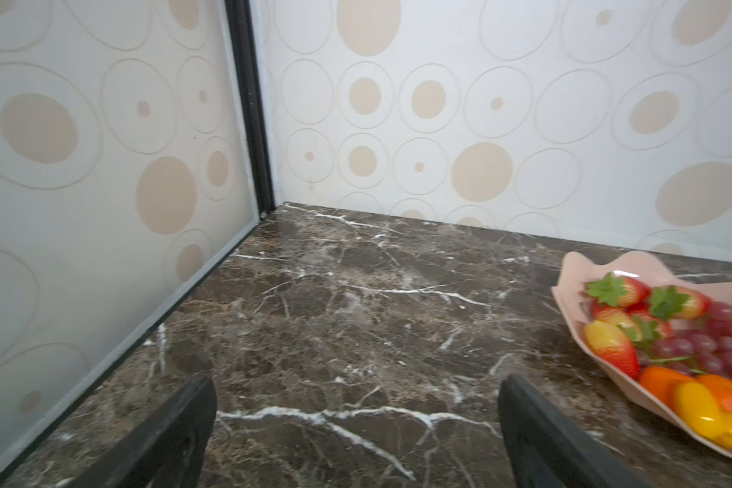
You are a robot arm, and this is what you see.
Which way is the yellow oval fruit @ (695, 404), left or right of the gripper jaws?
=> Right for the yellow oval fruit @ (695, 404).
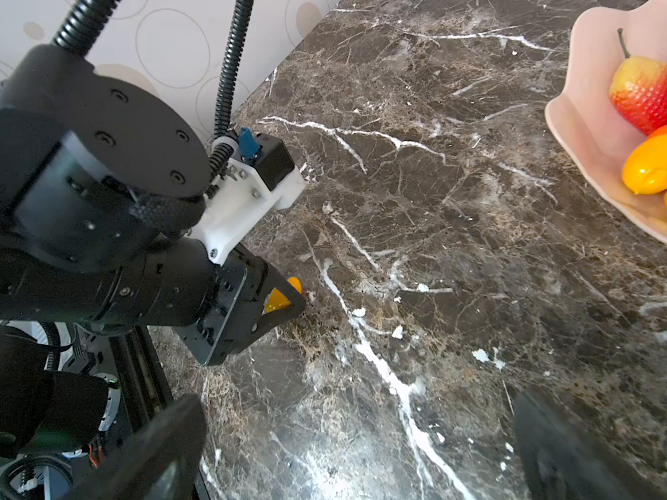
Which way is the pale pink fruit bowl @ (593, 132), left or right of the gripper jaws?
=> Right for the pale pink fruit bowl @ (593, 132).
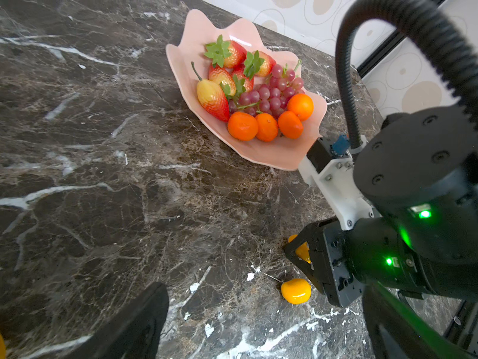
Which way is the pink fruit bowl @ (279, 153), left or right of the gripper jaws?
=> Right for the pink fruit bowl @ (279, 153).
